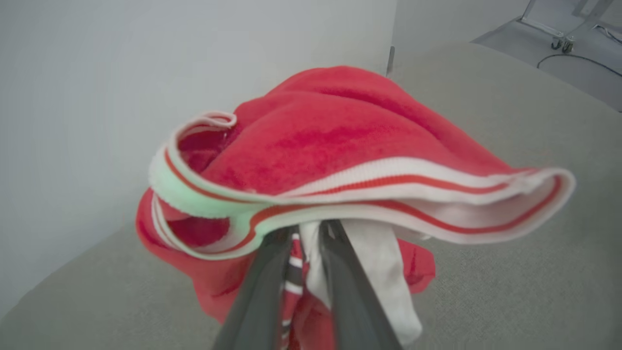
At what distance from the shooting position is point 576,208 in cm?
30.5

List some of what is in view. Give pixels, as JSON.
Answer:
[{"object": "garment", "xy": [340, 141]}]

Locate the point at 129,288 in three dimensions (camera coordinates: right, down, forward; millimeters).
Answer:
(-230, 154, 296)

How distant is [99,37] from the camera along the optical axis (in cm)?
30.4

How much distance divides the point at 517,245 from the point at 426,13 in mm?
705

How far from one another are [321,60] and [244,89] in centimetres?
18.9

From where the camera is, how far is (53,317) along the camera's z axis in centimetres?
28.8

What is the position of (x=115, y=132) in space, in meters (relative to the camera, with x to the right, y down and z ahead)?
(-0.330, -0.060, 0.400)

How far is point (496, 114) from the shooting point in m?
0.404

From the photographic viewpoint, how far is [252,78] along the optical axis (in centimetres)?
47.5

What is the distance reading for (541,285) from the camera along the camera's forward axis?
26.1 centimetres

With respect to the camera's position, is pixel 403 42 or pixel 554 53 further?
pixel 554 53

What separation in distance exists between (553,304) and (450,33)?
34.66 inches

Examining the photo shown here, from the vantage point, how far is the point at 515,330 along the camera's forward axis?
9.49 inches

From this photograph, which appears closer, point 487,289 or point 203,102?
point 487,289

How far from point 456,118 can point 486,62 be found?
8.86 inches

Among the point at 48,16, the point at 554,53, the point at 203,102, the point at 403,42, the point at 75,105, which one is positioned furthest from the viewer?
the point at 554,53

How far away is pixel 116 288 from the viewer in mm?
299
